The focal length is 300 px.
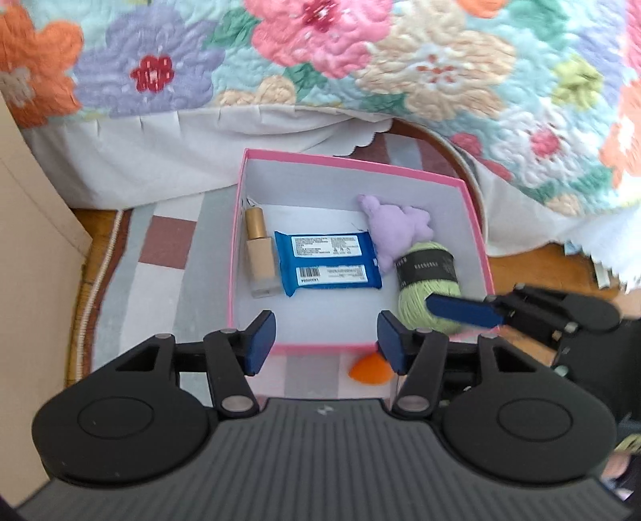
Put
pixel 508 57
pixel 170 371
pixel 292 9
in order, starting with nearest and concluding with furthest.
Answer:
pixel 170 371 → pixel 508 57 → pixel 292 9

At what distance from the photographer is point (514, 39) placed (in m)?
0.178

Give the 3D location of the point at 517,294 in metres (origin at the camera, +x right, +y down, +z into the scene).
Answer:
(0.132, 0.030, 0.171)

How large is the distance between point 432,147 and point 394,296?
0.692 feet

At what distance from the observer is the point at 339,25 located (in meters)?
0.240

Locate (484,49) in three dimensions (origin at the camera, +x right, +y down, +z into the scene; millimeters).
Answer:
(148, -184, 198)

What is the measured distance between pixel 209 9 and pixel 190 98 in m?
0.108

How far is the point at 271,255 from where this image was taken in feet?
1.118

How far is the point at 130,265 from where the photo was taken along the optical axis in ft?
1.048

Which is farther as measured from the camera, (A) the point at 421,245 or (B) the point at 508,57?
(A) the point at 421,245

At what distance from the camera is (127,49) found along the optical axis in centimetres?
19.0

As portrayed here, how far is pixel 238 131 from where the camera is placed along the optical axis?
35.0cm

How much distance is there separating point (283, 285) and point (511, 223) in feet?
1.146

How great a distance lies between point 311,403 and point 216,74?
0.336m

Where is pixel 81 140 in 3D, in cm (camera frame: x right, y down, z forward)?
(-27.7, -12.6, 24.2)

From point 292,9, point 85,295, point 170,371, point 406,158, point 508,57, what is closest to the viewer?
point 170,371

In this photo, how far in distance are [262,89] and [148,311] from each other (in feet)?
0.975

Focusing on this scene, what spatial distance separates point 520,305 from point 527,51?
0.761 ft

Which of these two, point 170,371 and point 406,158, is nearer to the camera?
point 170,371

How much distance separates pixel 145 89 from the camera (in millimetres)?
241

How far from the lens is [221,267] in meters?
0.352

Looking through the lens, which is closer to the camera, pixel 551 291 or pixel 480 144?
pixel 551 291

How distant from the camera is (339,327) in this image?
1.150 ft
